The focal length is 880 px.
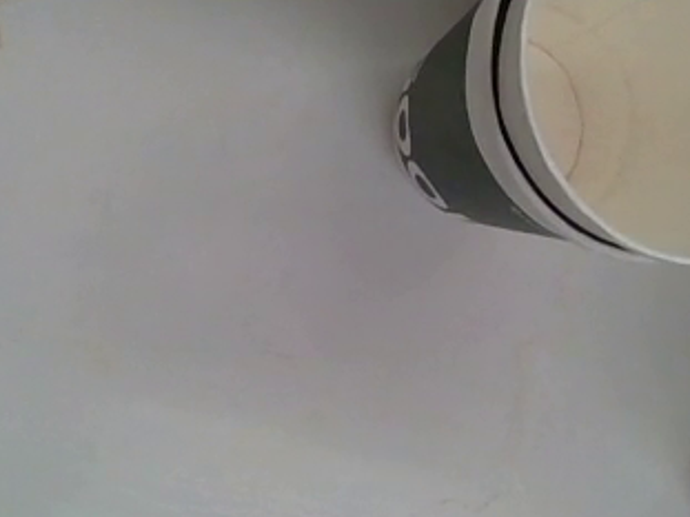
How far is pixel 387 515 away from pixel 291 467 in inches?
1.51

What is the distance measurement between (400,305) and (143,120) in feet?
0.348

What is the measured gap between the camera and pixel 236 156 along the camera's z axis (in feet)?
0.944

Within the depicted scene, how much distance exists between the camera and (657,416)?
12.94 inches

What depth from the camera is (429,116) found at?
0.245 meters

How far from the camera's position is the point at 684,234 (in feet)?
0.694

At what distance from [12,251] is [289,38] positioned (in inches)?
4.45

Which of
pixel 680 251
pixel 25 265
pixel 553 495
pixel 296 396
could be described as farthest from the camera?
pixel 553 495

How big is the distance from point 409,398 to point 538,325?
5.4 centimetres

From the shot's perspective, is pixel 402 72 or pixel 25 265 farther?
pixel 402 72

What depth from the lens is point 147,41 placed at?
28.0cm

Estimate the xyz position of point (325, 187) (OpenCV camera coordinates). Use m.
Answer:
(-0.007, -0.024, 0.295)

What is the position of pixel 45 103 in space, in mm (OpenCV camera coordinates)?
(-94, -49, 272)

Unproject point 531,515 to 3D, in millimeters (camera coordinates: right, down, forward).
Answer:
(67, 93, 317)

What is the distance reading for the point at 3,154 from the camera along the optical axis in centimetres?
27.0

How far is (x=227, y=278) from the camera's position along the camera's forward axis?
0.288 metres

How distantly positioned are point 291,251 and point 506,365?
88 millimetres

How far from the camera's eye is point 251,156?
28.9cm

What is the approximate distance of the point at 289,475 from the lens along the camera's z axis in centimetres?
29.5

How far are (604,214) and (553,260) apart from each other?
6.5cm

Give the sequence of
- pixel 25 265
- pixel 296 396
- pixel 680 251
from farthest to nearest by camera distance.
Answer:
pixel 296 396 > pixel 25 265 > pixel 680 251

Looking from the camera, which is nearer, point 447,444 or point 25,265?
point 25,265
